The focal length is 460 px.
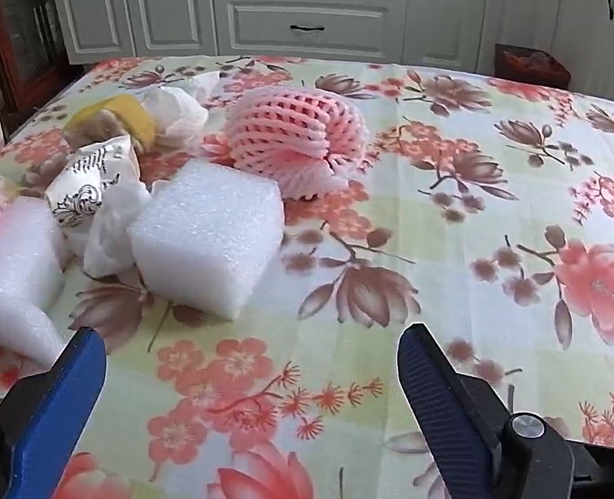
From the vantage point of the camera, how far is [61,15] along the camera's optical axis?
5.362 feet

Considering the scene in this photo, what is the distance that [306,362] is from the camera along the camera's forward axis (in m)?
0.229

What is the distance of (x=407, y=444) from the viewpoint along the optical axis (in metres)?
0.198

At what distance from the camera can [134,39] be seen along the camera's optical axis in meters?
1.696

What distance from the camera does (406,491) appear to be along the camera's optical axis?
0.596 ft

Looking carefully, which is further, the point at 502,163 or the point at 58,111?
the point at 58,111

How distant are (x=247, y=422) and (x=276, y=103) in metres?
0.191

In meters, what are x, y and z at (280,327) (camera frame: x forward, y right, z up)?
(0.244, -0.014, -0.042)

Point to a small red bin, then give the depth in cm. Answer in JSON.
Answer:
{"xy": [532, 65], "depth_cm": 132.7}

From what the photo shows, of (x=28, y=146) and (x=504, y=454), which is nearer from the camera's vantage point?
(x=504, y=454)

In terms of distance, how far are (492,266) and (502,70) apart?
1.400 m

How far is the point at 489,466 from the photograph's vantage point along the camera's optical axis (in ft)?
0.234

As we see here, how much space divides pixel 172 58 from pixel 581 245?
48.3 cm

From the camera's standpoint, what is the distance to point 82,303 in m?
0.252

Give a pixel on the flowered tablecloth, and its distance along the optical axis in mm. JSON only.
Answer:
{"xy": [510, 291], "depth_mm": 260}

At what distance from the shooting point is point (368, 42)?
1.578 metres

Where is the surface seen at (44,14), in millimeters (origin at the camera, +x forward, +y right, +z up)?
(1790, -1283, 1167)

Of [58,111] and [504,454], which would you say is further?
[58,111]

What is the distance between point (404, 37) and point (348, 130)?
1468mm
